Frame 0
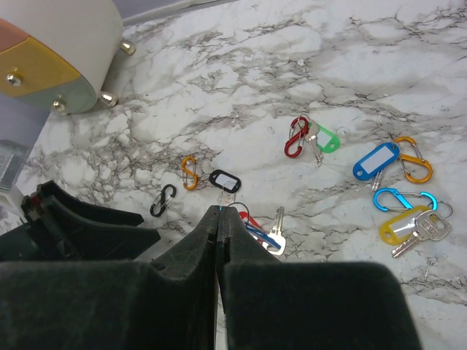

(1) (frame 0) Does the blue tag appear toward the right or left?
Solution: right
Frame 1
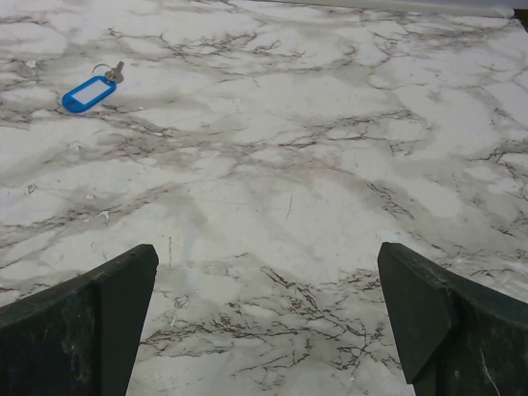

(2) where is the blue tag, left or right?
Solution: left
